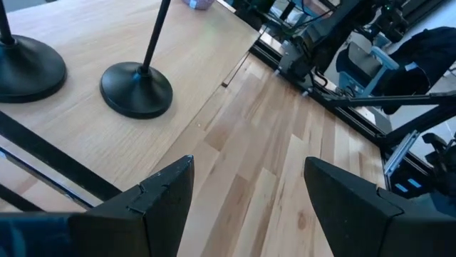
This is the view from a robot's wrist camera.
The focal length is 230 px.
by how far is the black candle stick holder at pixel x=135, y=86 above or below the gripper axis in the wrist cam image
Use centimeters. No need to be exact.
up 2 centimetres
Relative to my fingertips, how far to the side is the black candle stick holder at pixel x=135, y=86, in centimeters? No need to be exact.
left 10 centimetres
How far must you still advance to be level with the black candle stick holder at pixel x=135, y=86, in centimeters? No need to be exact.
12 centimetres
